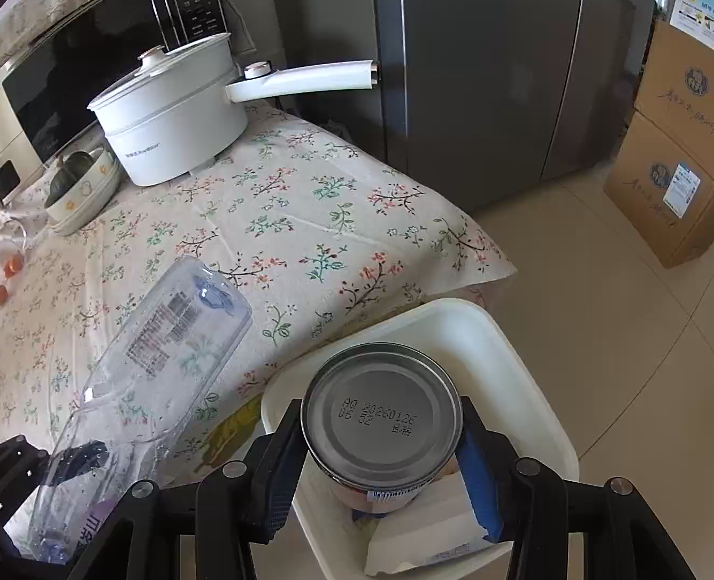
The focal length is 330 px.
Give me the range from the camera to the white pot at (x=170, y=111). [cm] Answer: approximately 33.0 centimeters
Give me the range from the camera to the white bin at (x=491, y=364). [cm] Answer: approximately 29.0 centimeters
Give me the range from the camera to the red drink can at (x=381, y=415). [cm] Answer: approximately 9.5 centimeters
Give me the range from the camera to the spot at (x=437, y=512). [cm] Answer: approximately 23.3 centimeters
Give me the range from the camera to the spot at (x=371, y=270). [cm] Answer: approximately 26.9 centimeters
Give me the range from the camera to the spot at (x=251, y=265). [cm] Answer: approximately 29.2 centimeters
